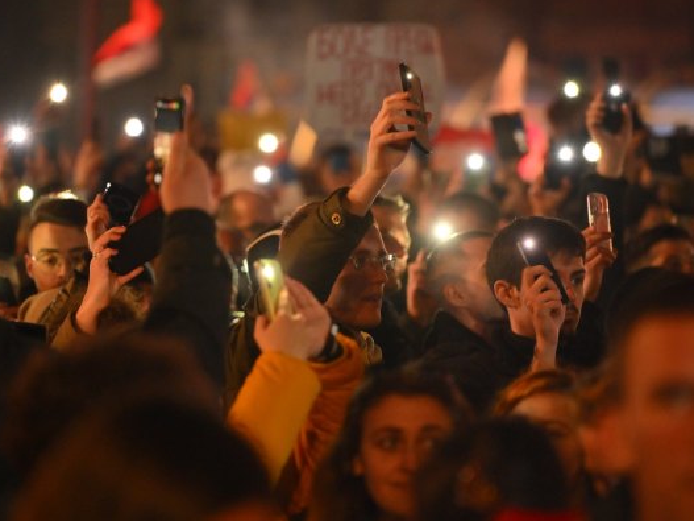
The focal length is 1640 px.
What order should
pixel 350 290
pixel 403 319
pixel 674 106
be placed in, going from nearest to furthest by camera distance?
pixel 350 290, pixel 403 319, pixel 674 106

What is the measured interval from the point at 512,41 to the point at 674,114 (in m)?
15.6

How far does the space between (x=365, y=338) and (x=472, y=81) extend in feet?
114

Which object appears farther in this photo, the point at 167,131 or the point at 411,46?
the point at 411,46

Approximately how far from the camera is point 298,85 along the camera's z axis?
40711mm

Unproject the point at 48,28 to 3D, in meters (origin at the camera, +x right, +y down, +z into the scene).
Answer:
(-8.18, -6.34, 44.66)

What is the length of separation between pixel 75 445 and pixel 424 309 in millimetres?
5090

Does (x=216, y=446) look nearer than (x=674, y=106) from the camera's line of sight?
Yes

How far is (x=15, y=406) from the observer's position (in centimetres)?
304

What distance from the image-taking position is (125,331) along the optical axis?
136 inches

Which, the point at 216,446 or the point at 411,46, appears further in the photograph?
the point at 411,46

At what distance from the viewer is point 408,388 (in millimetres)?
3971

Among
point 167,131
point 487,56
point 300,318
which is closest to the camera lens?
point 300,318

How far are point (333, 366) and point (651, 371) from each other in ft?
5.40

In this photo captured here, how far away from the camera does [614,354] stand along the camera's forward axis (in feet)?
9.54

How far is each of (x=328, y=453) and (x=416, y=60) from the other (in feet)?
20.1

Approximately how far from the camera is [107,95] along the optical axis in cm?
4439

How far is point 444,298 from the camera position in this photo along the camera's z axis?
6.37 meters

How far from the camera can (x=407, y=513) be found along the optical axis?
381cm

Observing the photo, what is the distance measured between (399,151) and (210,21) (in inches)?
1708

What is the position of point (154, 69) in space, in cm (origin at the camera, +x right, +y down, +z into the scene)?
(-547, -543, 4644)

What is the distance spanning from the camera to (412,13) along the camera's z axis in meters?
41.8

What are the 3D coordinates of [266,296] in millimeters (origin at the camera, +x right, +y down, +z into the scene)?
(-188, 83, 3827)
